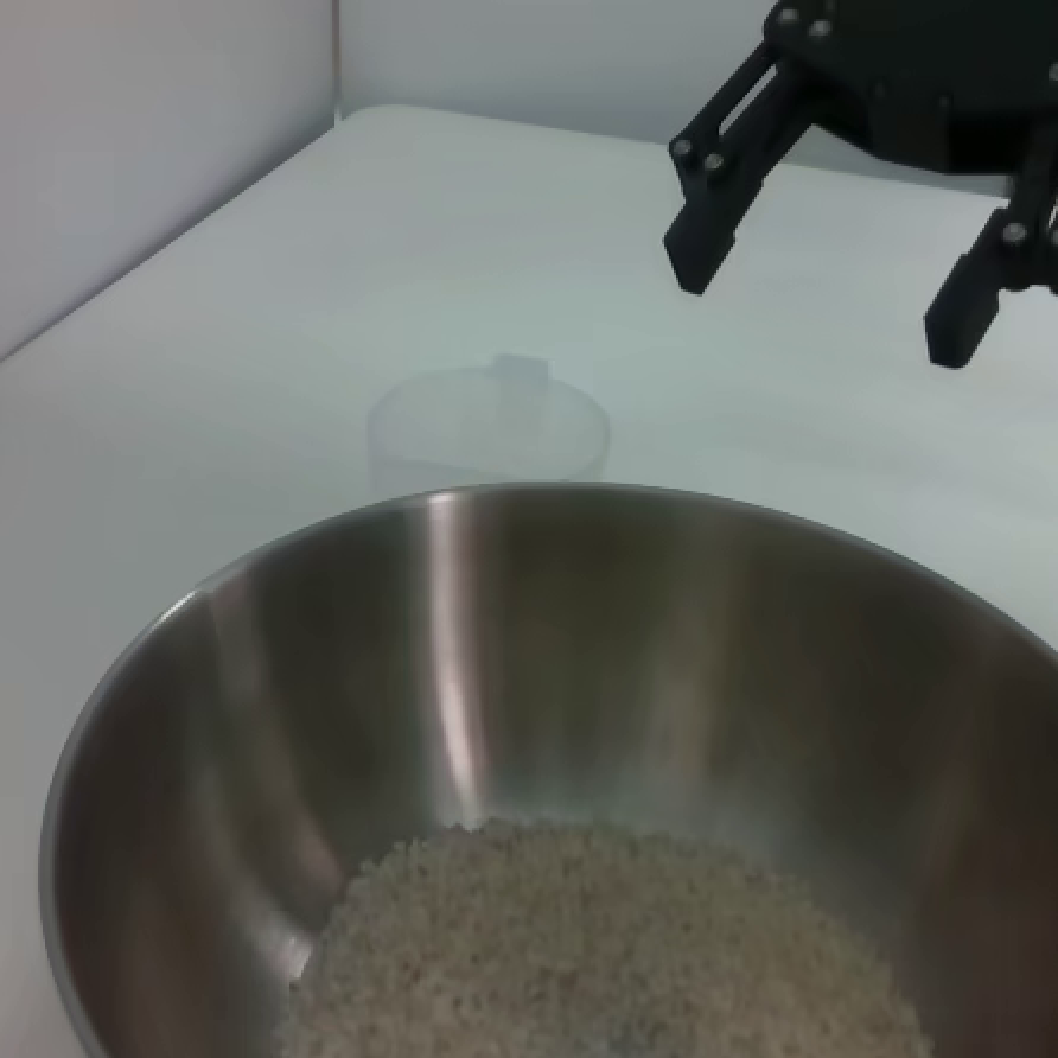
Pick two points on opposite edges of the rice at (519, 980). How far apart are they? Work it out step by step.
Actual span ≈ 14.1 cm
Endpoints: (302, 980), (893, 980)
Span in the image = 893 - 302 = 591 px
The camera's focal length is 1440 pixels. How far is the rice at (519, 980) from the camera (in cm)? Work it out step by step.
Distance = focal length * actual span / span in the image = 1440 * 14.1 / 591 = 34.4 cm
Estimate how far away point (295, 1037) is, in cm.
33.8
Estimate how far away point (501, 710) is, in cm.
39.1
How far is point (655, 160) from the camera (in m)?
0.788
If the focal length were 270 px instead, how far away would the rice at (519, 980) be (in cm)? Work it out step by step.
Distance = focal length * actual span / span in the image = 270 * 14.1 / 591 = 6.4 cm
